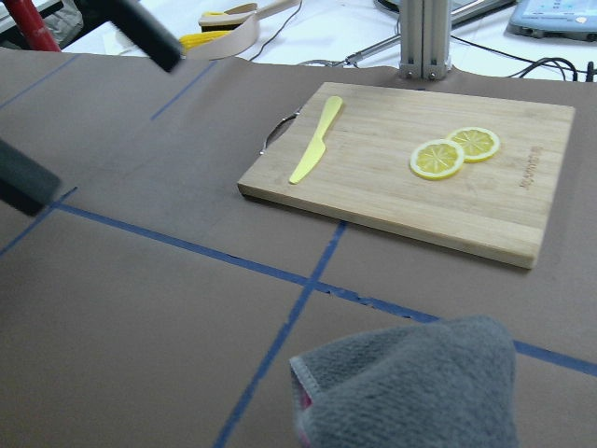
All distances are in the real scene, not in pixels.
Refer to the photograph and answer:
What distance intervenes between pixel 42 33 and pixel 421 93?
3.691ft

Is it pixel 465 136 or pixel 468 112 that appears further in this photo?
pixel 468 112

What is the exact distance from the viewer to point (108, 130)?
2.329 feet

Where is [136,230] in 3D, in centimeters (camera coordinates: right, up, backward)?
(-19.8, -0.9, -52.4)

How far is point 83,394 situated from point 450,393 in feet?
1.13

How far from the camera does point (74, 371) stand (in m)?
0.40

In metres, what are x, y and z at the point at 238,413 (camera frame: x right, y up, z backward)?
(-0.049, -0.152, -0.343)

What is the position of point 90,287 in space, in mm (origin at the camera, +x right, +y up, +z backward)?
(-228, -71, -471)

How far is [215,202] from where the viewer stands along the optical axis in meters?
0.53

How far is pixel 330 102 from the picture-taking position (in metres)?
0.59

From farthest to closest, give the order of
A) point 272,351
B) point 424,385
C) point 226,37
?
point 226,37 > point 272,351 > point 424,385

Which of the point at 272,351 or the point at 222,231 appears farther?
the point at 222,231

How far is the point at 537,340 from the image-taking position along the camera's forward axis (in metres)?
0.34

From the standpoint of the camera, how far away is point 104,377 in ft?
1.28

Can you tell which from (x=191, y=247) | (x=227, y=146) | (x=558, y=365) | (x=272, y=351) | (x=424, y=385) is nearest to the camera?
(x=424, y=385)

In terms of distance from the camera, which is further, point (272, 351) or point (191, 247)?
point (191, 247)

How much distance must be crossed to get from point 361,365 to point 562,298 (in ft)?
0.84

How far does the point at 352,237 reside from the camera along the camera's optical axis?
0.45 meters

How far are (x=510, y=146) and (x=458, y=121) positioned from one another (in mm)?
71

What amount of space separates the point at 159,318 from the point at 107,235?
160 mm

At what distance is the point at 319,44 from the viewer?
1007 millimetres

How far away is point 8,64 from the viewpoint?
103.6 centimetres

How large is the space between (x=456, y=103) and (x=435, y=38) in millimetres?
100
